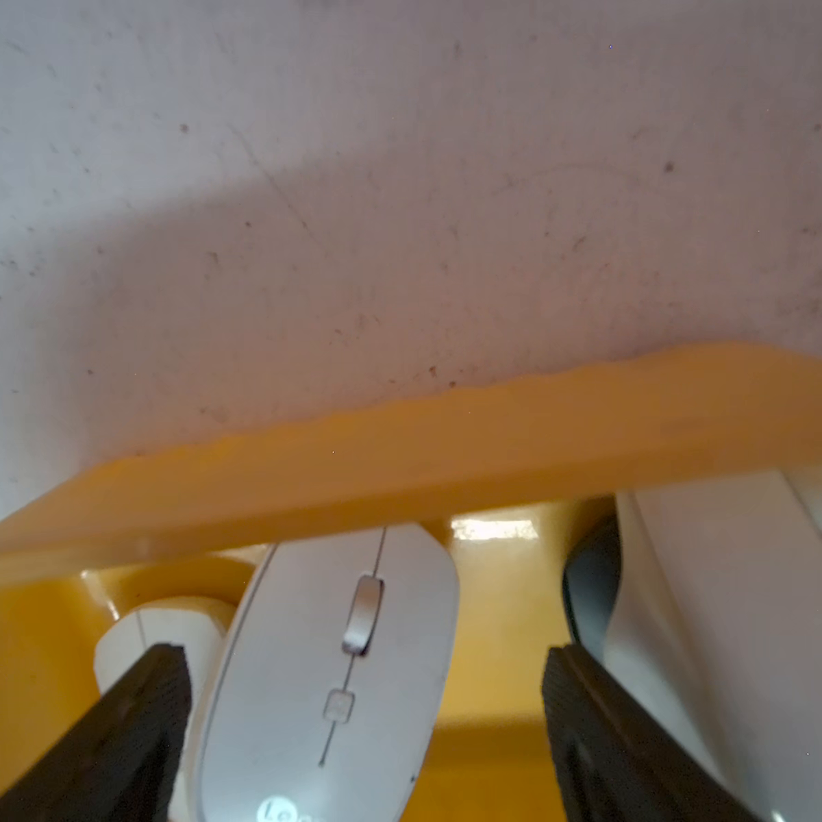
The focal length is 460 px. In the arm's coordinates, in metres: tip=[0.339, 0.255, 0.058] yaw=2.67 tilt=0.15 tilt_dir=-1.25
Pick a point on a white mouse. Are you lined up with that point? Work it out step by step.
White mouse: at (326, 689)
Spot straight below the gripper: (395, 603)
Gap right in the image: about -0.015 m
Gap up in the image: about -0.013 m
Image right, in the arm's axes = (cos(yaw), sin(yaw)) = (cos(2.67), sin(2.67)) = (-0.891, 0.454)
Image up, in the arm's axes = (-sin(yaw), cos(yaw)) = (-0.454, -0.891)
Move = gap right * image right + gap up * image up = -0.015 * (-0.891, 0.454) + (-0.013) * (-0.454, -0.891) = (0.019, 0.005) m
Goal = tip + move = (0.339, 0.255) + (0.019, 0.005) = (0.358, 0.260) m
Length of the move = sqrt(0.019^2 + 0.005^2) = 0.01965 m
Lined up (within 0.02 m)? 0.01965 < 0.02, so yes
